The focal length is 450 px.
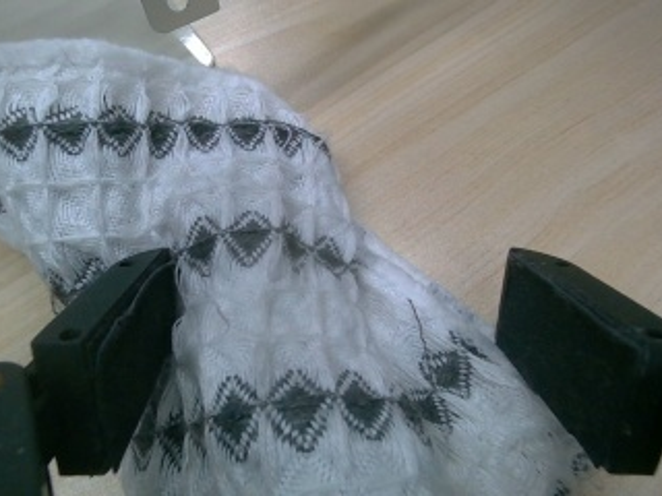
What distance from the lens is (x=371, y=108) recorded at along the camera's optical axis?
15.0 centimetres

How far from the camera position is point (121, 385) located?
0.209 ft

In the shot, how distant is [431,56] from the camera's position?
0.162m

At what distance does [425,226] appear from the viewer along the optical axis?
128mm

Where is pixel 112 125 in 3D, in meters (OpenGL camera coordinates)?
(-0.044, 0.025, -0.087)

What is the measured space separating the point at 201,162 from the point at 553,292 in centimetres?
7.1

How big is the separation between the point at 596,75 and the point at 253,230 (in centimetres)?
13.8

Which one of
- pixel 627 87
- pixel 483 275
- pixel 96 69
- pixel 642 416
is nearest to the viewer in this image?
pixel 642 416

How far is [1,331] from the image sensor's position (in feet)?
0.362

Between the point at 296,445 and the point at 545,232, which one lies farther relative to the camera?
the point at 545,232

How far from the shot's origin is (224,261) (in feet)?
0.269

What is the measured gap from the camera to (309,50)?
164 millimetres

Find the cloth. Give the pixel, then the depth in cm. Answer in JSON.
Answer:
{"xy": [249, 207], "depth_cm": 8.7}

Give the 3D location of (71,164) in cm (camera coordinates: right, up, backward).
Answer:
(-5.1, 1.6, -8.4)

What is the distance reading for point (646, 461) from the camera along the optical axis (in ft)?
0.217

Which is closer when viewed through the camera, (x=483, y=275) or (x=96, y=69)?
(x=96, y=69)
